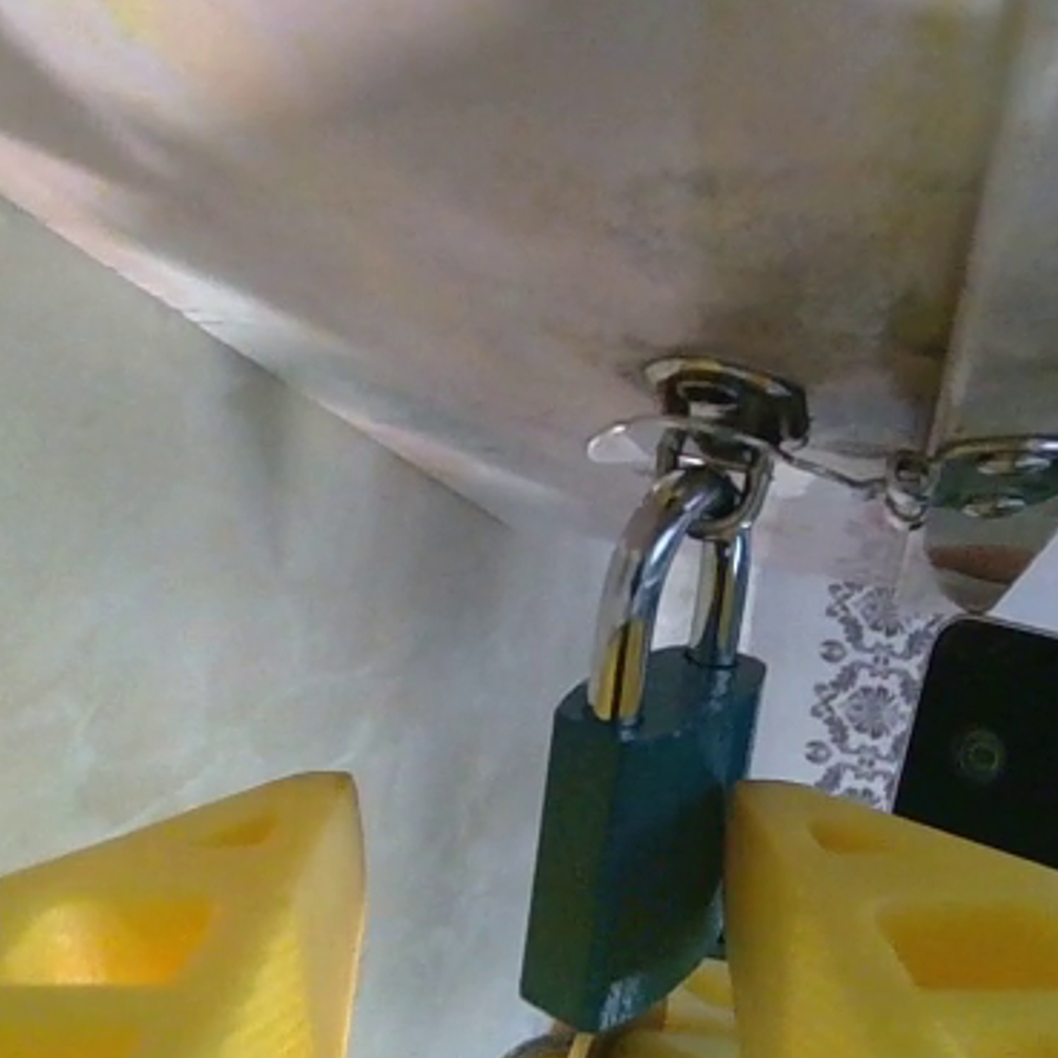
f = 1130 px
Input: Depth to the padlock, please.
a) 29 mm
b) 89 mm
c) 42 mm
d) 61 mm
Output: b
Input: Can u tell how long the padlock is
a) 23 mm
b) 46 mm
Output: b
